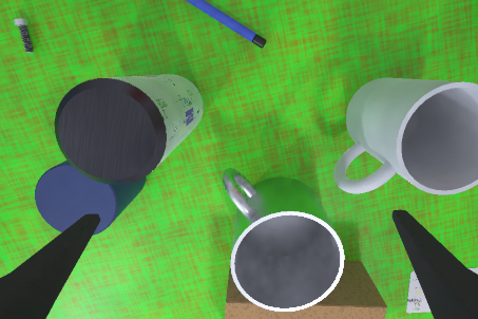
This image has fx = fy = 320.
delta to the mug @ x=282, y=245 (gripper frame) (metres; positive means right and down and forward)	0.021, 0.162, 0.145
point x=166, y=30 separation from fingertips (metres)	0.212
sideways offset of the can @ x=126, y=125 from fingertips (metres; positive means right)	-0.060
the bolt relative offset (hand frame) (metres; count right and down and forward as positive)	-0.187, -0.034, 0.181
the pen left-right relation to gripper	left
point x=378, y=312 in-plane fingertip correction (metres; positive means right and down)	0.101, 0.173
Camera frame vertical offset sign from the gripper's centerline for the pen	up
